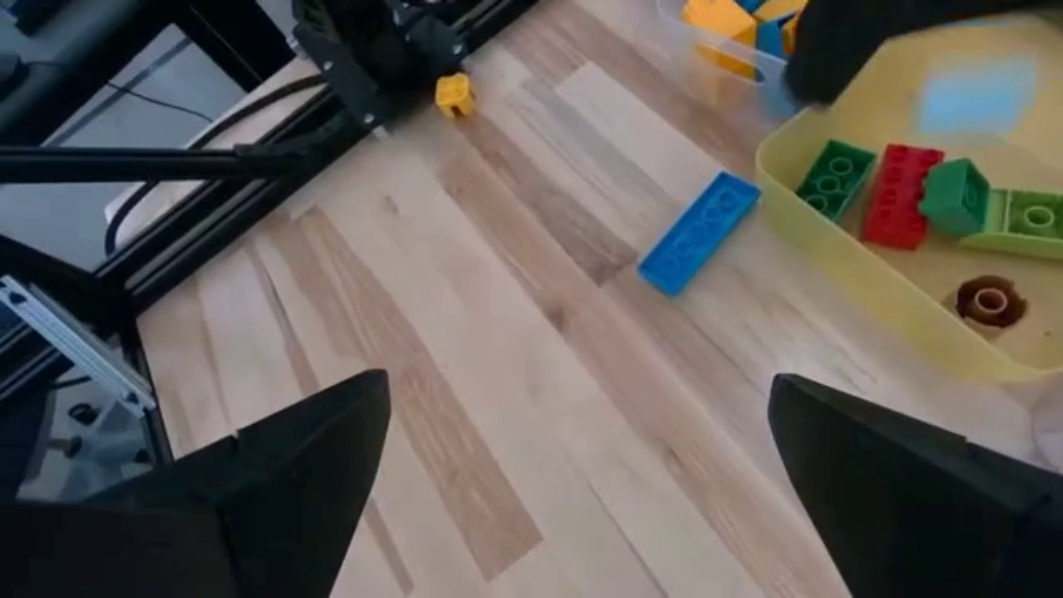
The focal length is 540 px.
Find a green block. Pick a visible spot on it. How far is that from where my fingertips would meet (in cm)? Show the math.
Where the fingertips would meet: at (587, 394), depth ≈ 10.9 cm
Green block: at (829, 173), depth ≈ 35.5 cm
Forward = object depth − fingertip depth = 35.5 − 10.9 = 24.6 cm
Right of the fingertips ≈ 18.4 cm
Down from the fingertips ≈ -10.4 cm
Total distance = √(forward² + right² + down²) = √(24.6² + 18.4² + (-10.4)²) = 32.4 cm
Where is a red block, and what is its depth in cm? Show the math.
Pixel: (897, 191)
Edges: (890, 246), (912, 147)
Size in the image = √((912 − 890)² + (246 − 147)²) = 101 px
True size ≈ 6.7 cm
Depth = focal length × true size / size in the image = 540 × 6.7 / 101 = 35.8 cm
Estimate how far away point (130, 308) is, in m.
0.522
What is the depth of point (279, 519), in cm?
6.9
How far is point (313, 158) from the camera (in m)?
0.520
